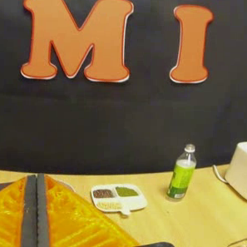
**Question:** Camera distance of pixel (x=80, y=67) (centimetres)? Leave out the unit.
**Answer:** 84.0

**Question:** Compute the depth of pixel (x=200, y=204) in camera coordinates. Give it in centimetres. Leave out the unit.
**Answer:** 78.9

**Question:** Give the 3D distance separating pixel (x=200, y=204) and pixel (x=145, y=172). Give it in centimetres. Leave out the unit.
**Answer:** 31.6

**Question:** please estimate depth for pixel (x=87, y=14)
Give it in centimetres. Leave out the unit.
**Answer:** 78.2

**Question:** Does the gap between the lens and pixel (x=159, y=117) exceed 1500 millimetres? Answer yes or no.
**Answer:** no

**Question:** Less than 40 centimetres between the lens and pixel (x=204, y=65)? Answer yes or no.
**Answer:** no

